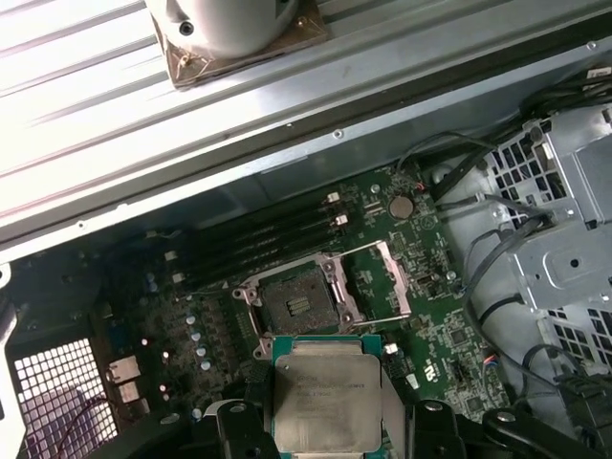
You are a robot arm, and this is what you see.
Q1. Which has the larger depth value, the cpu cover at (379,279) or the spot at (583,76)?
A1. the cpu cover at (379,279)

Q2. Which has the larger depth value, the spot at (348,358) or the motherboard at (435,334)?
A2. the motherboard at (435,334)

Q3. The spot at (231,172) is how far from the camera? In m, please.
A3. 0.191m

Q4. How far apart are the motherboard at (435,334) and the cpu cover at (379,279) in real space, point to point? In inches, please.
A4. 2.7in

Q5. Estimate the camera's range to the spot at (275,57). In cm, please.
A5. 37.1cm

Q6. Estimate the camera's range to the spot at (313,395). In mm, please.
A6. 153mm

